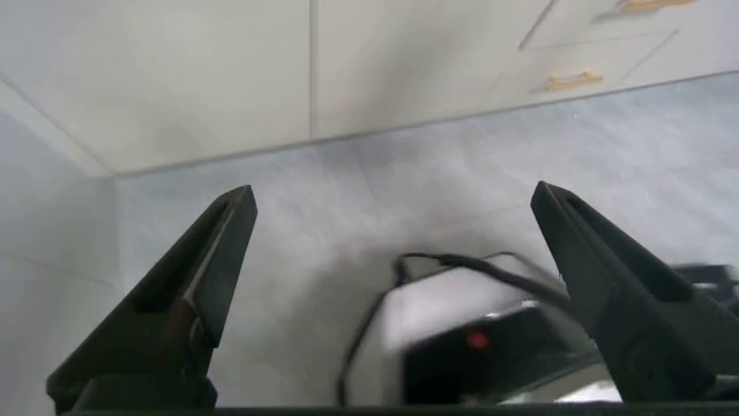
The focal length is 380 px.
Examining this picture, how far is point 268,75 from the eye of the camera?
59.7 centimetres

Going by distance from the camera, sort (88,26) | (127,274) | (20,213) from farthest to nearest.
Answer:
(127,274) > (20,213) > (88,26)

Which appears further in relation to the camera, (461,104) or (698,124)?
(698,124)

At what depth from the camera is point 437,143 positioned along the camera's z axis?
103.7cm

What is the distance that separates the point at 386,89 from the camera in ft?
2.411

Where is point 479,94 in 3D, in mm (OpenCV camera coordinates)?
(253, -272, 852)

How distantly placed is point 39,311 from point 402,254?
26.83 inches

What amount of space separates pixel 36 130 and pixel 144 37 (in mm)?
250

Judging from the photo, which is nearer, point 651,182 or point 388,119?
point 388,119

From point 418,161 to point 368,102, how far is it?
301mm

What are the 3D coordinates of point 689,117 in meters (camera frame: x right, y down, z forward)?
(1.066, -0.321, 1.229)

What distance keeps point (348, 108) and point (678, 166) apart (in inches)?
42.69

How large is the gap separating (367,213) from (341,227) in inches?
3.01

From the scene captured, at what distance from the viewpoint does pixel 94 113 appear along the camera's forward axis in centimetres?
55.8

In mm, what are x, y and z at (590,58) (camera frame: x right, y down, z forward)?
(504, -353, 842)

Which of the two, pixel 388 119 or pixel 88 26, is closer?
pixel 88 26

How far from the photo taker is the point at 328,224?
0.922m

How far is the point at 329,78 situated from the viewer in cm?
65.1

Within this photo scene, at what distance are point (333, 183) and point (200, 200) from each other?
12.54 inches

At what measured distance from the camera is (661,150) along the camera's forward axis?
1.164m

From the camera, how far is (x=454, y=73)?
2.452 feet

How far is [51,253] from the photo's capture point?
0.579 meters

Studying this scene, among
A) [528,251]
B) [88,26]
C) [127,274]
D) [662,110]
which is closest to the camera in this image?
[88,26]
